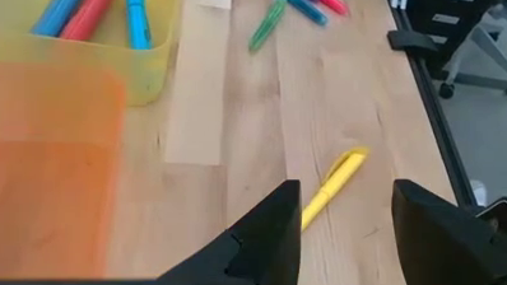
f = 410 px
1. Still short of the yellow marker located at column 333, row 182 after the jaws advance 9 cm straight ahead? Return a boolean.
True
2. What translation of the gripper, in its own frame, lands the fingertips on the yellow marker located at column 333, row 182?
0.5 cm to the right, 9.2 cm down, 19.1 cm forward
